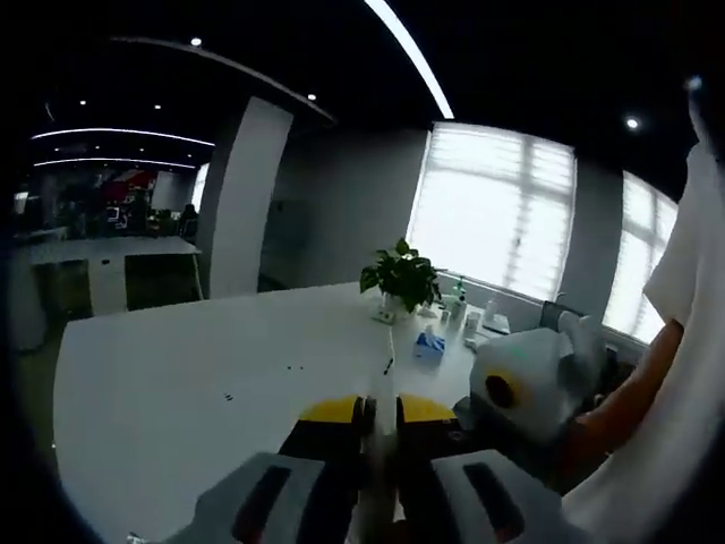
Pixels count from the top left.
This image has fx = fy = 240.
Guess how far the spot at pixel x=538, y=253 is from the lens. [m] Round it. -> 1.95 metres
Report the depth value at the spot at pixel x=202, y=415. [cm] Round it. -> 33 centimetres
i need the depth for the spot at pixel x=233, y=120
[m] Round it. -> 1.90 metres
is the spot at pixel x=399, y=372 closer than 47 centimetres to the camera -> No
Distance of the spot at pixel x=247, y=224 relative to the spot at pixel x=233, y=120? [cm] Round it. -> 132 centimetres
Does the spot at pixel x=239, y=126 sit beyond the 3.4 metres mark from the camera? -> No
